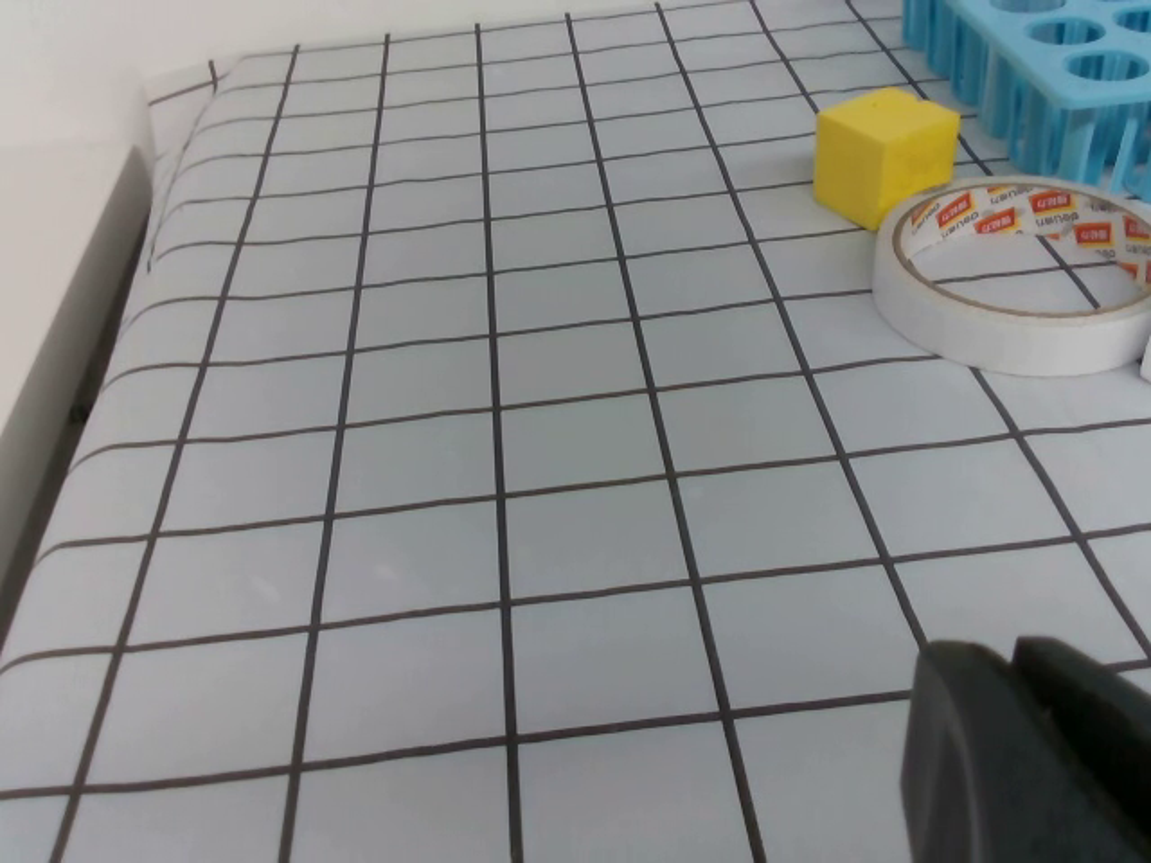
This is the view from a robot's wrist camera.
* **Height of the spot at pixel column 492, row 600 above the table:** 0.0 inches.
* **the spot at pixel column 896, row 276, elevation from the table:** 0.7 inches.
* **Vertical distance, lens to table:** 8.3 inches.
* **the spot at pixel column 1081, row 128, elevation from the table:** 1.5 inches.
